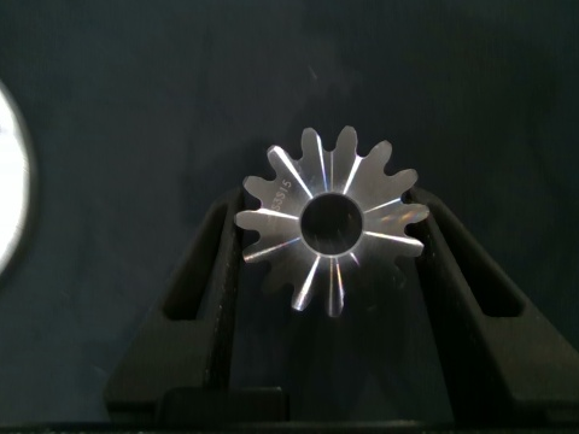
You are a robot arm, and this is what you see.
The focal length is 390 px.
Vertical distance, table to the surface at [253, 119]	0 in
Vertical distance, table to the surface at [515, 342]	4 in
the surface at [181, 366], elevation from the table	4 in
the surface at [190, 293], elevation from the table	4 in
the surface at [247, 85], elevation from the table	0 in
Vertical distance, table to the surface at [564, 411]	5 in
